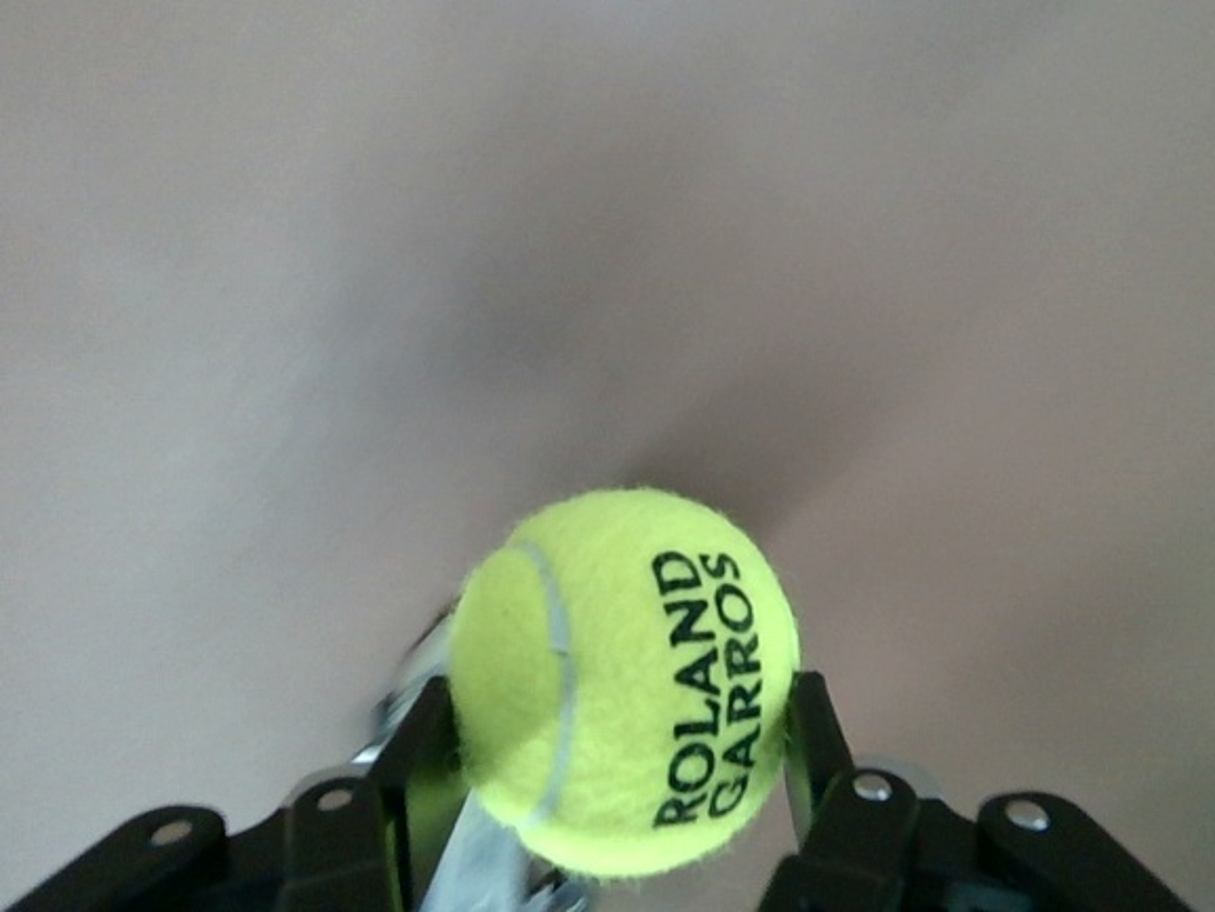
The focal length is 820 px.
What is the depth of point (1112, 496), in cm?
42.7
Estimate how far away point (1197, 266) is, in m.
0.363
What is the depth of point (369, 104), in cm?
31.3
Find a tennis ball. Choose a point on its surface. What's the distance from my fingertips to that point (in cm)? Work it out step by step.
Where the fingertips would meet: at (624, 706), depth: about 16.4 cm
Tennis ball: at (624, 647), depth: about 12.4 cm
Ahead = object depth - fingertip depth = 12.4 - 16.4 = -4.0 cm
Right of the fingertips: about 0.3 cm
Down from the fingertips: about -2.3 cm
Straight-line distance = sqrt(ahead^2 + right^2 + down^2) = sqrt((-4.0)^2 + 0.3^2 + (-2.3)^2) = 4.6 cm
